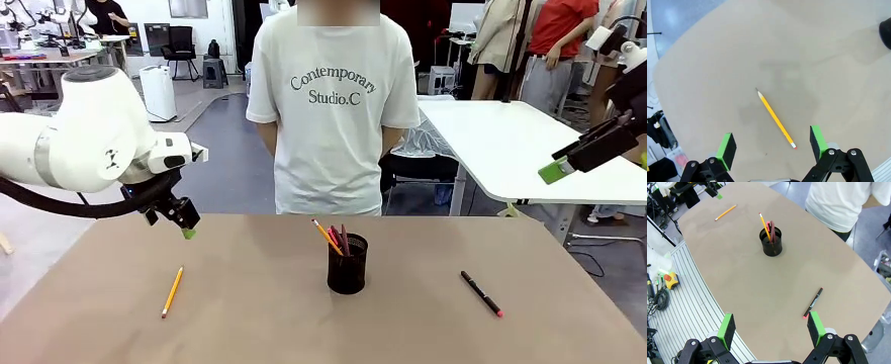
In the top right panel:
the pencil seen at (776, 118) camera range: 28.8 cm
sensor-to-spot at pixel (725, 175) distance: 8.1 cm
farther from viewpoint the spot at pixel (661, 156) vs the spot at pixel (838, 39): the spot at pixel (661, 156)
